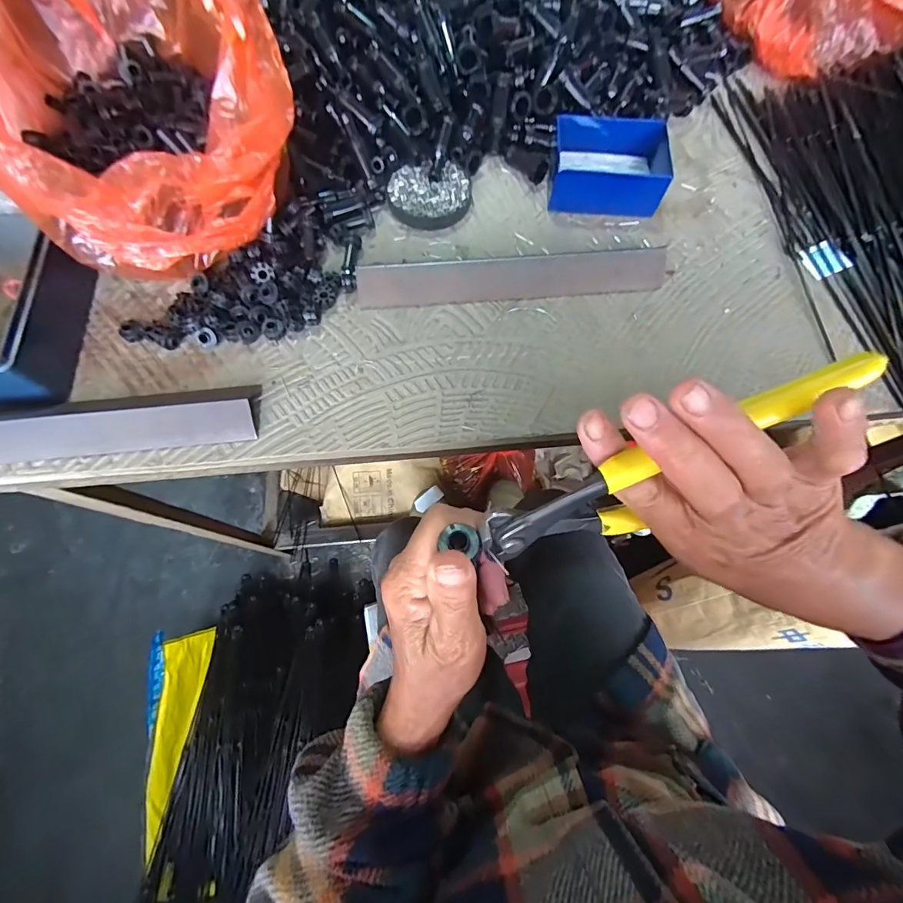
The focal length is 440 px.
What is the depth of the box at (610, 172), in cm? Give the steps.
Opposite edges: (554, 166), (673, 166)
True size ≈ 11.8 cm
Size in the image = 673 - 554 = 119 px
Distance from the camera = focal length × true size / size in the image = 440 × 11.8 / 119 = 43.6 cm
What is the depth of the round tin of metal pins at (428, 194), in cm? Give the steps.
Opposite edges: (386, 196), (472, 196)
True size ≈ 8.6 cm
Size in the image = 472 - 386 = 86 px
Distance from the camera = focal length × true size / size in the image = 440 × 8.6 / 86 = 44.0 cm
